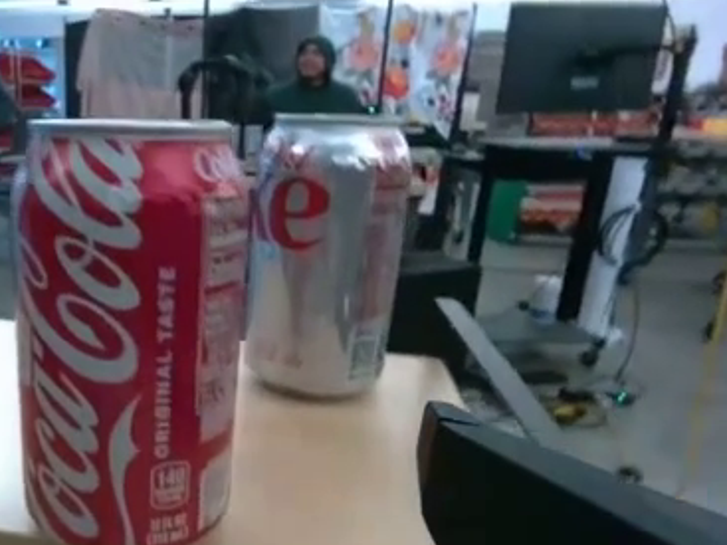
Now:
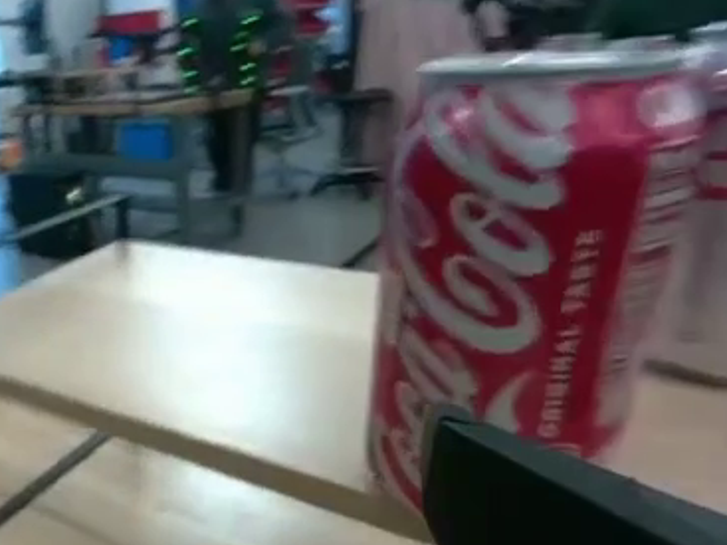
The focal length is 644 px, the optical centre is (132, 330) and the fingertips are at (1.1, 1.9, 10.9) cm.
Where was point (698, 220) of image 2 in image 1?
[290, 266]
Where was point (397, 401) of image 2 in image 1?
[38, 438]
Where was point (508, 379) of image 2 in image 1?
[122, 407]
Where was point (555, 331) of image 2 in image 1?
[154, 359]
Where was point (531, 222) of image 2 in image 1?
[119, 261]
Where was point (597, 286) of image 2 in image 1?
[178, 317]
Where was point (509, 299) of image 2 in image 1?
[113, 332]
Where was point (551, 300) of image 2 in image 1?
[146, 331]
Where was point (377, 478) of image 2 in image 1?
[34, 518]
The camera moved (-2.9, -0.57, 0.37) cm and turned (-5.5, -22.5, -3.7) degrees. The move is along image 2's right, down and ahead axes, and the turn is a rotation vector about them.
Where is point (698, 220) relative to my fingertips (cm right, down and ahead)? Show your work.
Match in image 1: (290, 266)
Lens distortion: too large to triangulate
Estimated depth ≈ 22.8 cm
Right of the camera ≈ 20.3 cm
Down from the camera ≈ -3.9 cm
Offset = (right, down, depth) - fingertips = (20.3, -3.9, 22.8) - (1.1, 1.9, 10.9) = (19.2, -5.8, 11.9) cm
Between the fingers? no
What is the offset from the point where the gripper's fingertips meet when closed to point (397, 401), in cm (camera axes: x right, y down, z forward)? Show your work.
Match in image 1: (38, 438)
Lens distortion: small
Without the rotation = (38, 438) rotated by (5.5, 22.5, 3.7) degrees = (290, 378)
Shift in x = 290 - 397 = -107 px
Pixels from centre = 290 - 132 = 158 px
Depth = (focal length * move right - pixels from centre * move ahead) / shift = (644 * (-2.9) - 158 * 0.37) / (-107) = (-1867.6 - 58.46) / (-107) = -1926.06 / (-107) = 18.0 cm
Right of the camera = (x - centre x) * depth / focal length = (397 - 132) * 18.0 / 644 = 7.4 cm
Down from the camera = (y - centre y) * depth / focal length = (401 - 330) * 18.0 / 644 = 2.0 cm
Offset = (right, down, depth) - fingertips = (7.4, 2.0, 18.0) - (1.1, 1.9, 10.9) = (6.3, 0.1, 7.1) cm
Between the fingers? no
